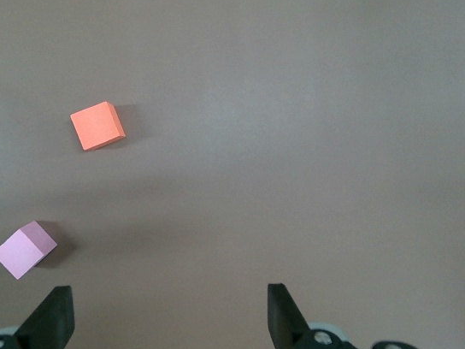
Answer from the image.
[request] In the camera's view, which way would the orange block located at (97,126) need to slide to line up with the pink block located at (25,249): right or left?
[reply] Left.
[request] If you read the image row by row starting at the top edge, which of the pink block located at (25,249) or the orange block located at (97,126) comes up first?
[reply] The orange block.
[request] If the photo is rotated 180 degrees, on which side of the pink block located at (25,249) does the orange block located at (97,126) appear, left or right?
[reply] Left.
